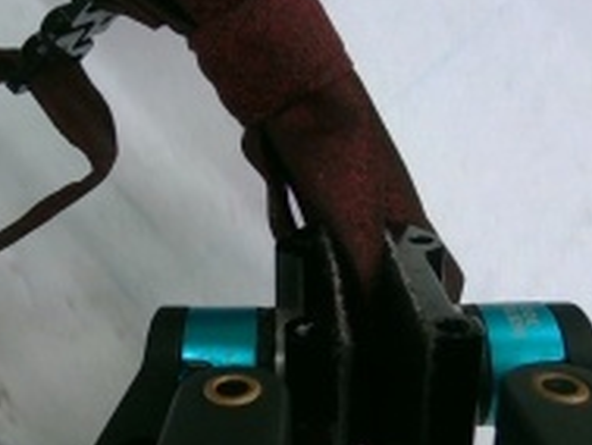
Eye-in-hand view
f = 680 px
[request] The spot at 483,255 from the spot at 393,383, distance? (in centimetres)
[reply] 10.1
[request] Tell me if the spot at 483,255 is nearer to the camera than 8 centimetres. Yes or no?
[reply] No
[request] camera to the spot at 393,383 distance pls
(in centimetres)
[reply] 8.8
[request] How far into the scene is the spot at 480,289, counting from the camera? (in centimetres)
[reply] 17.7
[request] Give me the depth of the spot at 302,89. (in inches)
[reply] 3.7
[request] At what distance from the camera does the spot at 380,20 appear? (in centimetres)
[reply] 20.4
